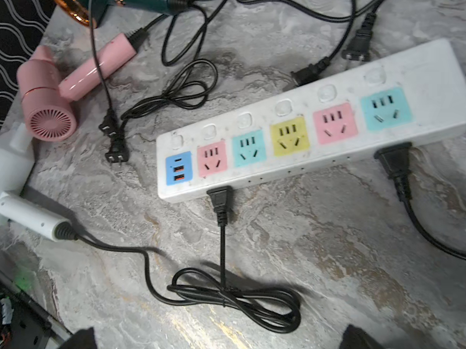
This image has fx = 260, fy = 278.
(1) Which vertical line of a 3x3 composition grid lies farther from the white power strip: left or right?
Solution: left
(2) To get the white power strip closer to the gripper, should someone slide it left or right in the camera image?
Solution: left
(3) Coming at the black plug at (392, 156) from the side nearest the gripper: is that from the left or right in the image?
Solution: left
